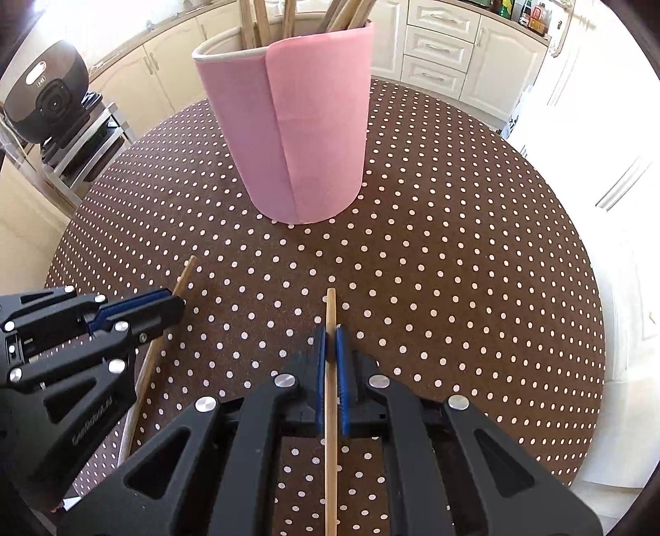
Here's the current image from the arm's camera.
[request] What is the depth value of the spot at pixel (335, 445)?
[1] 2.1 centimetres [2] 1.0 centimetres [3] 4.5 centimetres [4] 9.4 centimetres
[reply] [4]
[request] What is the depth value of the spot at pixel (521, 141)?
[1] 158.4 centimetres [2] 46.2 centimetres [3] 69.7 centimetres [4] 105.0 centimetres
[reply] [2]
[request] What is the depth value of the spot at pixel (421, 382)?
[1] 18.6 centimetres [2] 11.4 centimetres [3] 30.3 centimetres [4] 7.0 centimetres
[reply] [2]
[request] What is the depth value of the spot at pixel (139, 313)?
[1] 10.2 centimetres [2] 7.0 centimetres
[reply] [1]
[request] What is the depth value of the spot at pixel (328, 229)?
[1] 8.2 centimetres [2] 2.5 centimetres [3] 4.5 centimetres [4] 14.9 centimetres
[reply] [4]
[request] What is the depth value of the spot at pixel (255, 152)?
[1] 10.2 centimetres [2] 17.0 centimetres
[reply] [1]
